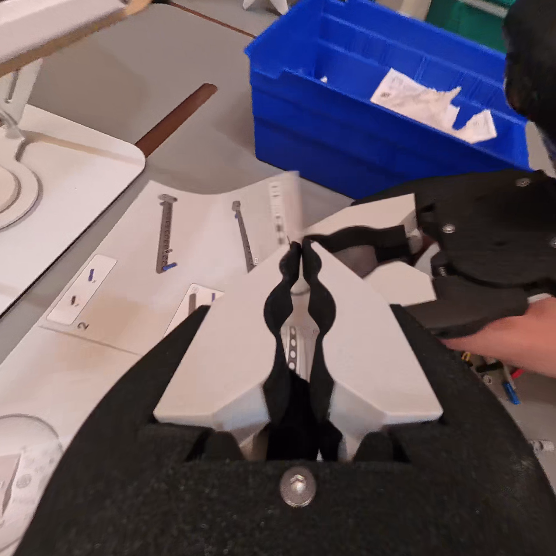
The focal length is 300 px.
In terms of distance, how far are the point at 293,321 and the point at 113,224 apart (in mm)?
170

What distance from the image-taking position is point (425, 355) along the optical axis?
7.6 centimetres

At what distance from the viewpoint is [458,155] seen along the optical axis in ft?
0.736

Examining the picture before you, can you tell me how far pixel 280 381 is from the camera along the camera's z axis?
2.93 inches

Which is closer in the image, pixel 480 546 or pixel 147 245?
pixel 480 546

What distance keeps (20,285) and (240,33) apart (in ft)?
1.514

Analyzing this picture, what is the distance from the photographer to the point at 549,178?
0.130 metres

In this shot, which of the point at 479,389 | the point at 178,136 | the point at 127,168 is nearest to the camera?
the point at 479,389

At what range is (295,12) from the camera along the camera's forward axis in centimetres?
28.6

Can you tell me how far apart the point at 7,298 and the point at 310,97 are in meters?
0.263

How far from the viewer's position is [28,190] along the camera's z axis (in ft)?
0.845

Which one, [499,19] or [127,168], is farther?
[499,19]

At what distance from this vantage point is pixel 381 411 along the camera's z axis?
6.3cm

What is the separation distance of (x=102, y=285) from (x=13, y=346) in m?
0.060

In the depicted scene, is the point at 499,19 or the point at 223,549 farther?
the point at 499,19

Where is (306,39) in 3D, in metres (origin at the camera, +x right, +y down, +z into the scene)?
(0.034, -0.270, 0.336)

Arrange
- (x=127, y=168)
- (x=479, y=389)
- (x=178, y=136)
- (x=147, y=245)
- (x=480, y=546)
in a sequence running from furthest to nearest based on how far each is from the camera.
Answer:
(x=178, y=136) > (x=127, y=168) > (x=147, y=245) > (x=479, y=389) > (x=480, y=546)

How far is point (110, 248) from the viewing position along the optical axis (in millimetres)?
244

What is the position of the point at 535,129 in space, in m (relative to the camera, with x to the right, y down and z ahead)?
(0.428, -0.245, 0.455)

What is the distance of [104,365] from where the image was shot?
200mm

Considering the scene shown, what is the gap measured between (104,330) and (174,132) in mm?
224

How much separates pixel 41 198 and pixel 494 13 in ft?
3.615

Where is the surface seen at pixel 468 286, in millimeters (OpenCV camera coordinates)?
(84, 4, 123)
